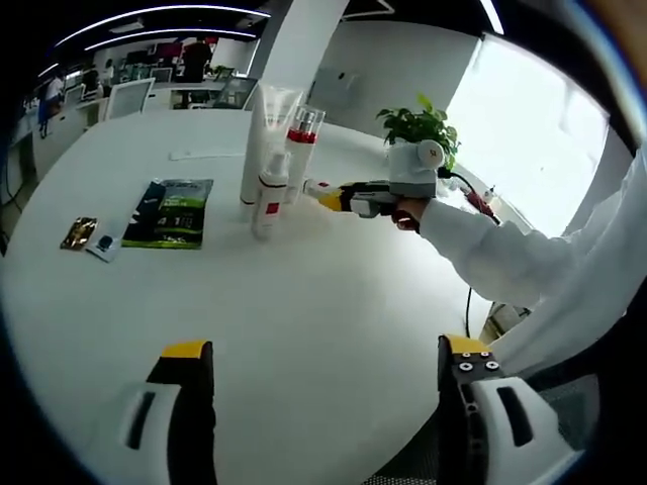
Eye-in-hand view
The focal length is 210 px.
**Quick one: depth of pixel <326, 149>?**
Estimated at 67.3 centimeters.

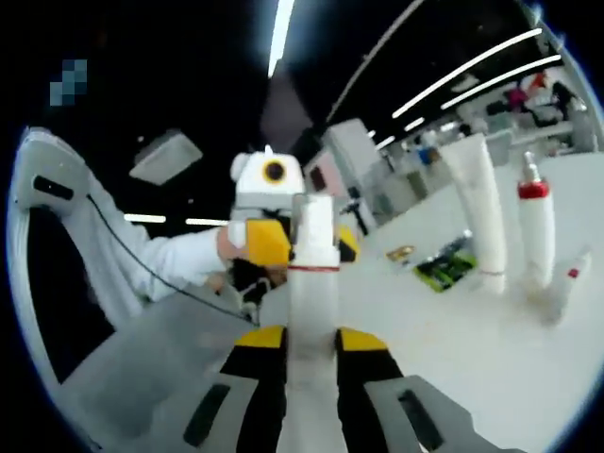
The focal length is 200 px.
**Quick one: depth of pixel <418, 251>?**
Estimated at 40.1 centimeters.

